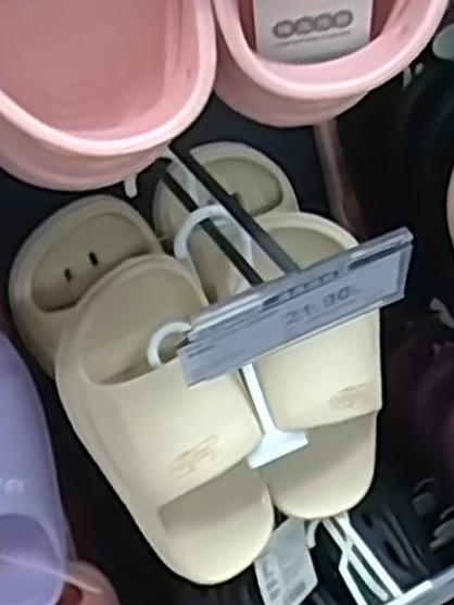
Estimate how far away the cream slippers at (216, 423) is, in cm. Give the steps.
Opposite edges: (72, 430), (357, 243)
True size ≈ 21.8 cm
Apparent size = √((357 − 72)² + (430 − 243)²) = 341 px
Focal length ≈ 860 px
Distance = focal length × true size ÷ apparent size = 860 × 21.8 ÷ 341 = 55.0 cm
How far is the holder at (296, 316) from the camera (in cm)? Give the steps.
Opposite edges: (178, 356), (411, 258)
True size ≈ 10.8 cm
Apparent size = √((411 − 178)² + (356 − 258)²) = 253 px
Distance = focal length × true size ÷ apparent size = 860 × 10.8 ÷ 253 = 36.7 cm
